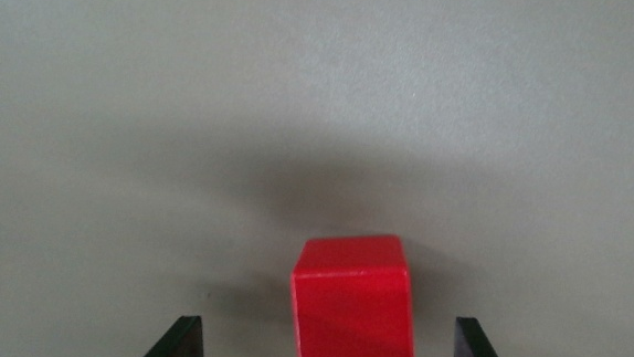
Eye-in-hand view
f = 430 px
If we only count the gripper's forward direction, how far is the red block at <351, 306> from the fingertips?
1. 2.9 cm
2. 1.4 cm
2. 1.4 cm
